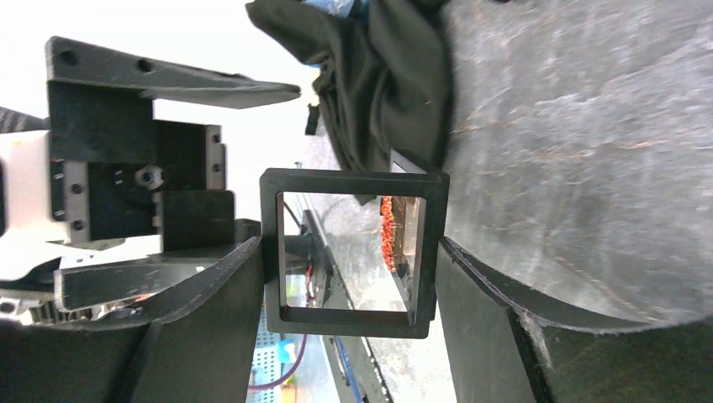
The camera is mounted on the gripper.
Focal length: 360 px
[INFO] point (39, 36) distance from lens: 0.610 meters
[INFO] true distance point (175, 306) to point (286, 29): 0.289 meters
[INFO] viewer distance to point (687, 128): 0.107 meters
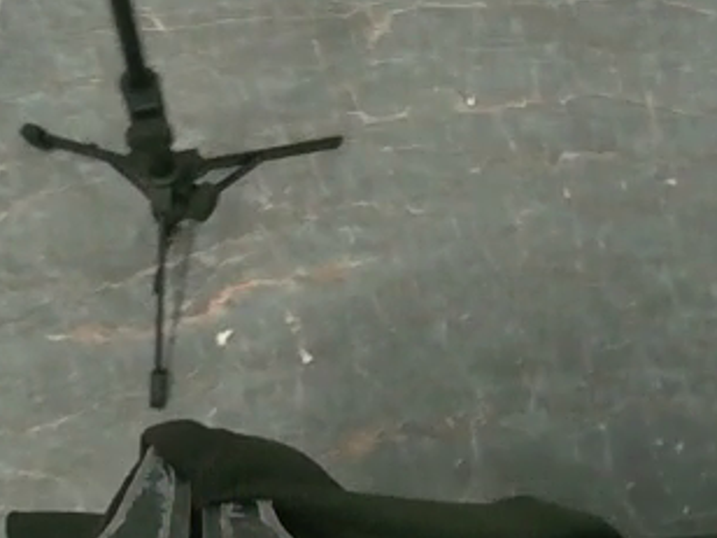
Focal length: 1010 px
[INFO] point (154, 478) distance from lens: 0.119 meters
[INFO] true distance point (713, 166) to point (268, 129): 0.256 meters
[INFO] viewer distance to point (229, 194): 0.593 meters
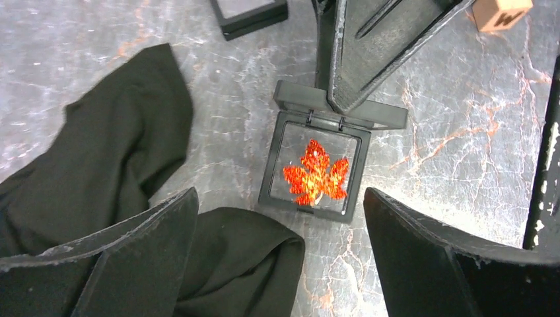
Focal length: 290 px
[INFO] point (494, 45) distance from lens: 0.272 meters
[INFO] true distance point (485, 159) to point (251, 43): 0.240 meters
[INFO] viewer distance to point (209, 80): 0.276 meters
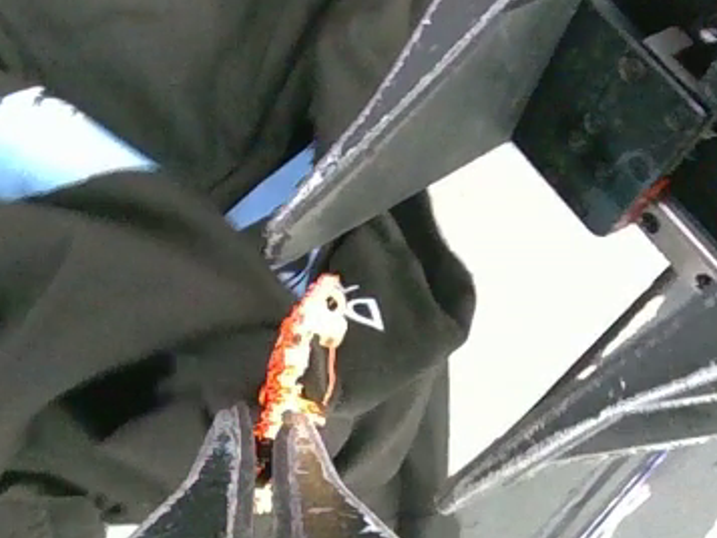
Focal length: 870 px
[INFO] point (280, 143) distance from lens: 0.344 meters
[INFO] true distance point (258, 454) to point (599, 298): 0.333 meters
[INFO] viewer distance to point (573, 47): 0.203 meters
